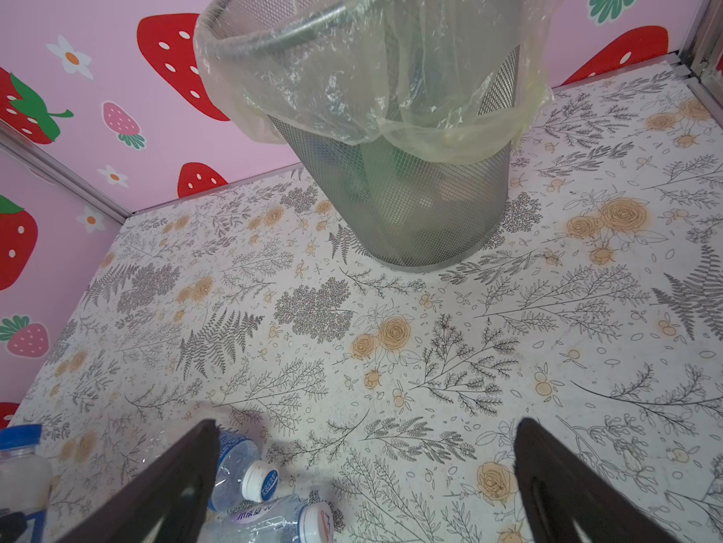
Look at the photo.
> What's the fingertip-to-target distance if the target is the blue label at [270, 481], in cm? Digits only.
27.3
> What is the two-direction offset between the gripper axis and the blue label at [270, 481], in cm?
left 9.7, then down 22.6
